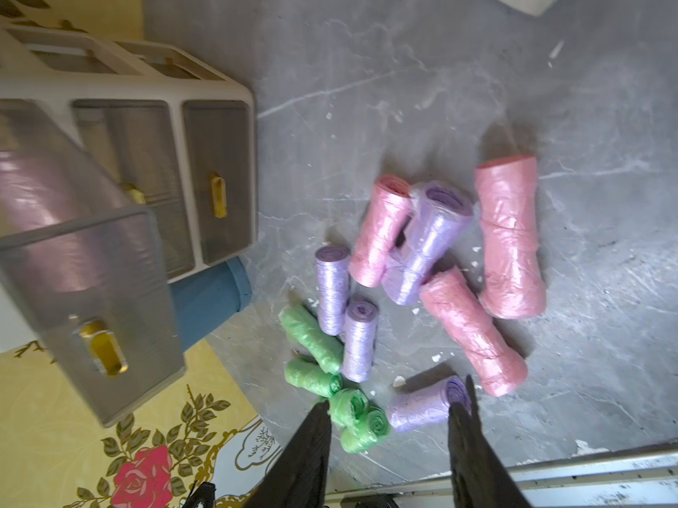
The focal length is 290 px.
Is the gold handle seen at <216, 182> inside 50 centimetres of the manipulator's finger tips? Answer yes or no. Yes
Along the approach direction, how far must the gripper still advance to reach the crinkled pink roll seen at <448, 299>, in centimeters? The axial distance from the jaws to the crinkled pink roll seen at <448, 299> is 13.0 centimetres.
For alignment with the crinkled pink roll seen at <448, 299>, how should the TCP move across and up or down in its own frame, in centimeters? To center the crinkled pink roll seen at <448, 299> on the tool axis, the gripper moves 5.1 centimetres to the right and 4.4 centimetres down.
